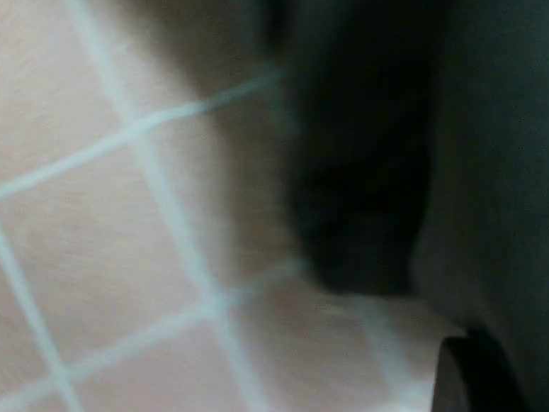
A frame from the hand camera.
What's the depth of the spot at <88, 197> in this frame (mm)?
149 mm

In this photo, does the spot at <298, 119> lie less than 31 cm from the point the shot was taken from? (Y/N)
Y

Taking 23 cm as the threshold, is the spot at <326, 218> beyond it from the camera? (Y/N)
N

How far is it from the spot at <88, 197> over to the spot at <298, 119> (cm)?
5.6 cm

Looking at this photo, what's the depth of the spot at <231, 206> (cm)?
15.9 cm

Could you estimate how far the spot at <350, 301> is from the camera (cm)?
16.4 cm

